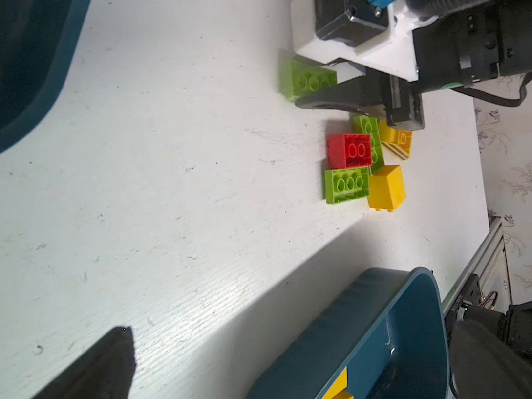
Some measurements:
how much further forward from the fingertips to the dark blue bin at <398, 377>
The dark blue bin at <398, 377> is 6.8in ahead.
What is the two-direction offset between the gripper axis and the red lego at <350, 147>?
You'd move 2.3in to the right and 2.2in down.
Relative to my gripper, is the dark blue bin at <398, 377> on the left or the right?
Right, that's it.
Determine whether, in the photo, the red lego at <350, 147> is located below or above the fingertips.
In the photo, the red lego at <350, 147> is above the fingertips.
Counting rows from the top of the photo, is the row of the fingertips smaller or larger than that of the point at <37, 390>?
The row number is smaller for the fingertips.
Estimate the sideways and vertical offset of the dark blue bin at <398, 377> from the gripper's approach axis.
Go 4.9in to the right and 12.0in down.
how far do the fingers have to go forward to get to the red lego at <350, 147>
9.5in from the fingertips.
